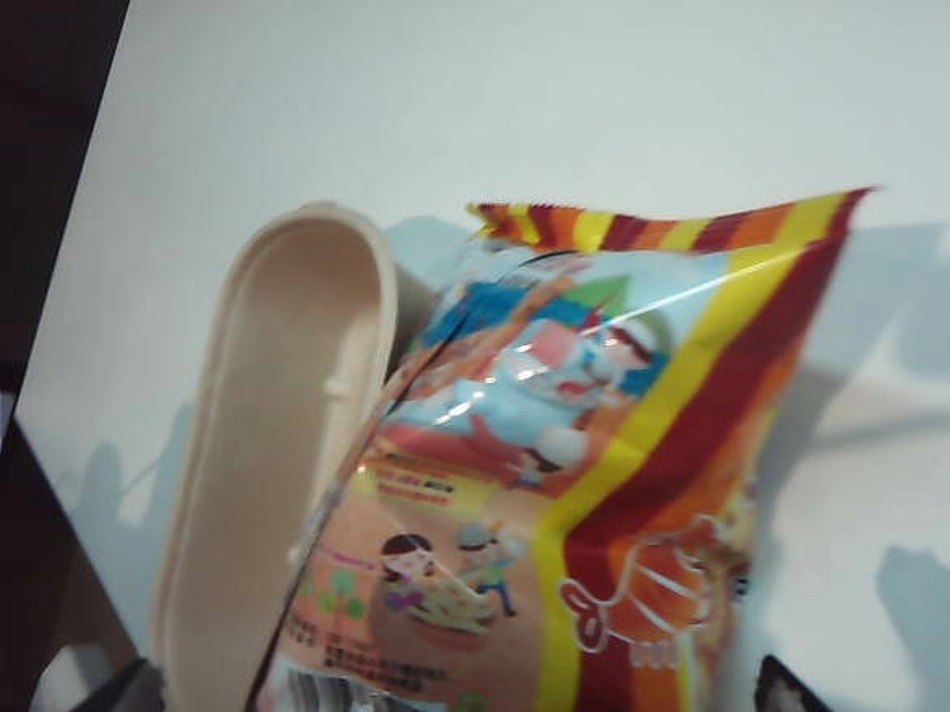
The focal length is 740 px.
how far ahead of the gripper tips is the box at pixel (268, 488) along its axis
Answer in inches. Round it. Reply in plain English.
Moving straight along its axis, the tool tip reaches the level of the box at pixel (268, 488) after 6 in.
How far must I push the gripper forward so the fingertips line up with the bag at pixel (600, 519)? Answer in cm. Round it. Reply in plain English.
The forward offset of the bag at pixel (600, 519) from the gripper's fingertips along the tool axis is 4 cm.
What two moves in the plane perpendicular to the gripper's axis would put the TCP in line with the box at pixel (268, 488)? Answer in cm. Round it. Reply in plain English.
The in-plane displacement from the gripper axis to the box at pixel (268, 488) amounts to 10 cm to the left and 10 cm down.
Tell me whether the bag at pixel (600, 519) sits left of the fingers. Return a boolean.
False
